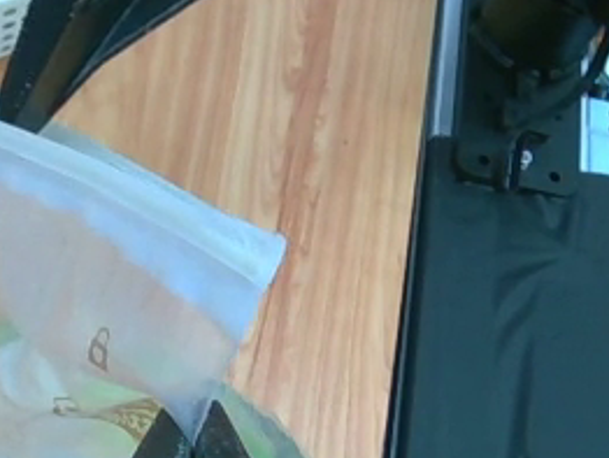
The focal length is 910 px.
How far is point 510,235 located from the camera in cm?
49.3

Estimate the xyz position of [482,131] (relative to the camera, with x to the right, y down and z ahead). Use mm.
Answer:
(94, -52, 510)

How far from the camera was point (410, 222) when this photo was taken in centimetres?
48.8

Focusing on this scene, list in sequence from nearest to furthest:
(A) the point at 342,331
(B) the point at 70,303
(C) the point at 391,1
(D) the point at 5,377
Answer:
(B) the point at 70,303 → (D) the point at 5,377 → (A) the point at 342,331 → (C) the point at 391,1

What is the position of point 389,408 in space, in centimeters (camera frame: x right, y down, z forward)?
(4.1, 8.8, 44.8)

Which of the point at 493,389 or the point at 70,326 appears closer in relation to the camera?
the point at 70,326

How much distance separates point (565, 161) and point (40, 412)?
0.405 m

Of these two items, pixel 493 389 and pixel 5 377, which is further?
pixel 493 389

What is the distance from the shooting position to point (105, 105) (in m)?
0.472

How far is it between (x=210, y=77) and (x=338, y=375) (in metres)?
0.175

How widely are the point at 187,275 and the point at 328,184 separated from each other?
36.0 centimetres

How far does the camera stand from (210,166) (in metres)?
0.472

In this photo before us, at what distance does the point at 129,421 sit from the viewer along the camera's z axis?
14.8 centimetres

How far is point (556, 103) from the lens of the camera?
0.522 metres

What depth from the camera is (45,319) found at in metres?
0.154

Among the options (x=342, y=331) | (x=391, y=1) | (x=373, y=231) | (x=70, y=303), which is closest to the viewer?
(x=70, y=303)

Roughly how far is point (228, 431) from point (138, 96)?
372mm

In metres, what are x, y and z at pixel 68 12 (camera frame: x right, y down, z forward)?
(-0.040, -0.037, 0.154)

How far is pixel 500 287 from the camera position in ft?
1.571

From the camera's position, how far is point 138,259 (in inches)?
5.25

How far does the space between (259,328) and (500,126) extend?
0.589 ft

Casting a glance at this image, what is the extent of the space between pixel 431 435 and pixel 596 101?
0.230 m

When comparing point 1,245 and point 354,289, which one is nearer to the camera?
point 1,245
